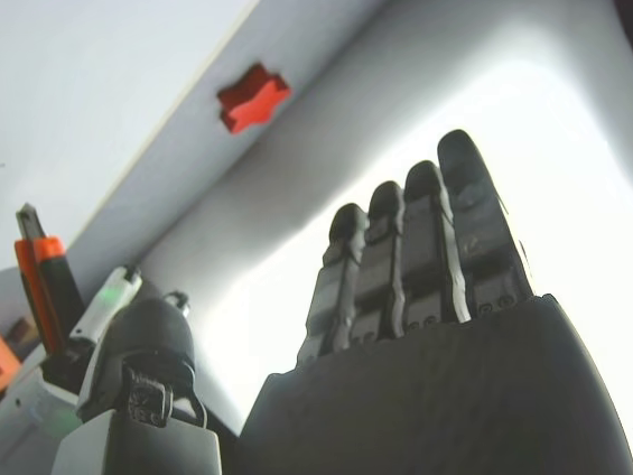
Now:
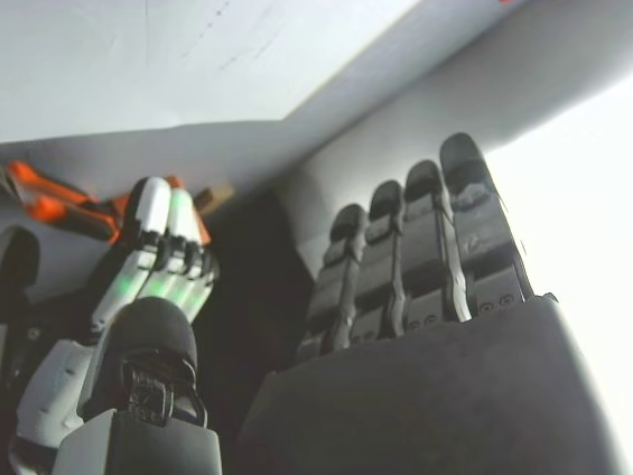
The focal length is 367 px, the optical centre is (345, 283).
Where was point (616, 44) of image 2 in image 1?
[352, 144]
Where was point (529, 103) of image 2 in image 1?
[306, 196]
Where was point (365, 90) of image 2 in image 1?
[156, 207]
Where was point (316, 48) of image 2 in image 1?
[55, 204]
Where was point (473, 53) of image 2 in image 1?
[251, 161]
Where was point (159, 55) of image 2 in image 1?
out of view
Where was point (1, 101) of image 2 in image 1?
out of view
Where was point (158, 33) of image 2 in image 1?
out of view
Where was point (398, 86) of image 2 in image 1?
[195, 195]
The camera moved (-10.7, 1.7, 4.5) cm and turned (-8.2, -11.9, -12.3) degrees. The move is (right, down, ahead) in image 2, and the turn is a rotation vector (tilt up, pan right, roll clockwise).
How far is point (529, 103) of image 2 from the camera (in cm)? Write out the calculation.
Match in image 1: (306, 196)
Lens distortion: small
With the camera's turn undone = (306, 196) rotated by (8.2, 11.9, 12.3) degrees = (408, 139)
Disparity in x = 408 - 529 = -121 px
Pixels from centre = 408 - 345 = 63 px
Depth = (focal length · move right - pixels from centre · move ahead) / disparity = (367 · (-10.7) - 63 · 4.5) / (-121) = (-3926.9 - 283.5) / (-121) = -4210.4 / (-121) = 34.8 cm
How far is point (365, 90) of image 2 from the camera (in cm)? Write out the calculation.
Match in image 1: (156, 207)
Lens distortion: small
With the camera's turn undone = (156, 207) rotated by (8.2, 11.9, 12.3) degrees = (262, 128)
Disparity in x = 262 - 365 = -103 px
Pixels from centre = 262 - 345 = -83 px
Depth = (focal length · move right - pixels from centre · move ahead) / disparity = (367 · (-10.7) - (-83) · 4.5) / (-103) = (-3926.9 - (-373.5)) / (-103) = -3553.4 / (-103) = 34.5 cm
